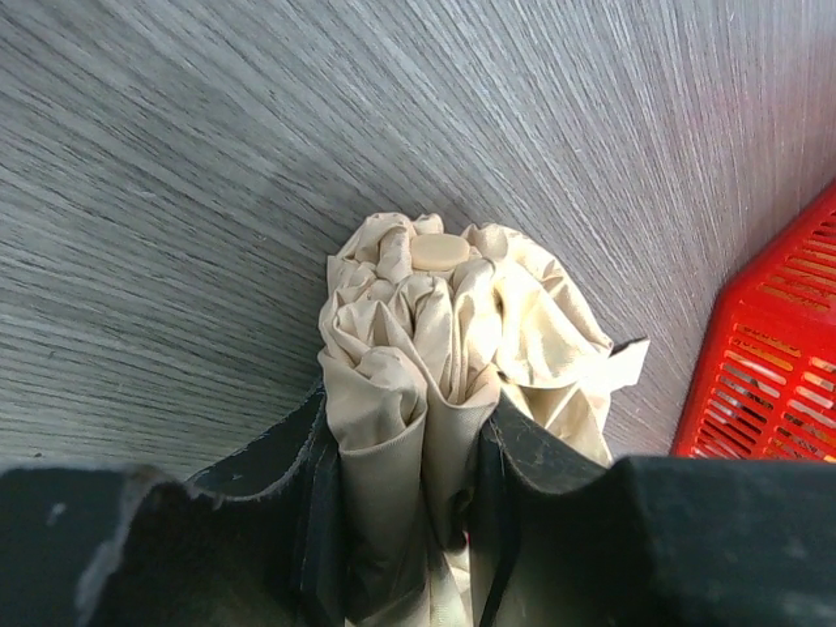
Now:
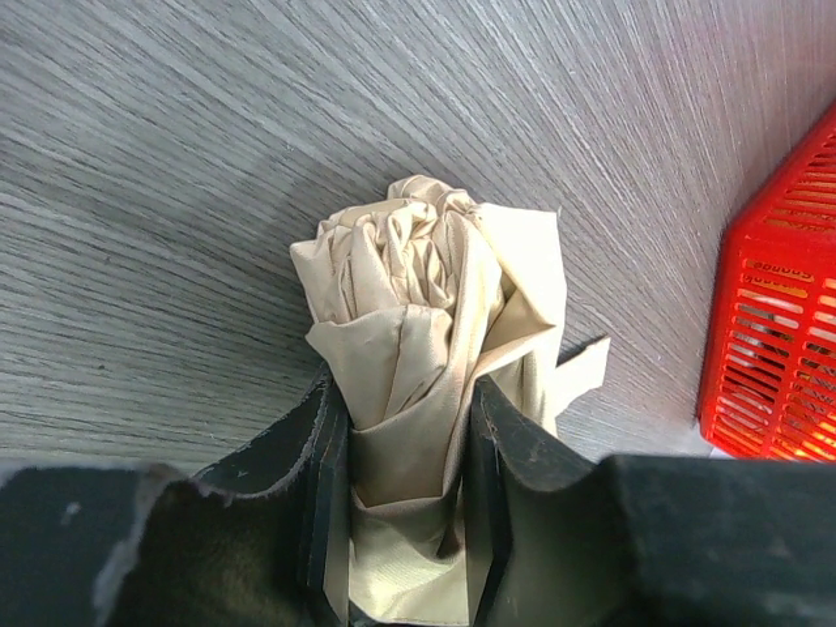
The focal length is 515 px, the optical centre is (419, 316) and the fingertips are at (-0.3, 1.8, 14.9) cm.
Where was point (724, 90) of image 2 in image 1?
[736, 159]
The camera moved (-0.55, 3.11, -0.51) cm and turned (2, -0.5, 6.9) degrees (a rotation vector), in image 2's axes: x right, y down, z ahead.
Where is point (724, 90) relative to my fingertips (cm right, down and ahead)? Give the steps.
Same point in image 1: (736, 159)
Lens distortion: small
With the camera's turn undone = (736, 159) rotated by (-2, 0.5, -6.9) degrees = (719, 141)
Shift in y = 141 - 90 = 51 px
Pixels from centre = 141 - 316 = -175 px
Depth = (focal length * move down - pixels from centre * move ahead) / shift = (515 * 3.11 - (-175) * (-0.51)) / 51 = (1601.65 - 89.25) / 51 = 1512.4 / 51 = 29.7 cm
Right of the camera ~ 17.9 cm
Down from the camera ~ -13.2 cm
From the fingertips = (right, down, depth) - fingertips = (17.9, -13.2, 29.7) - (-0.3, 1.8, 14.9) = (18.2, -15.0, 14.8) cm
If I closed now, would that point be between the fingertips? no
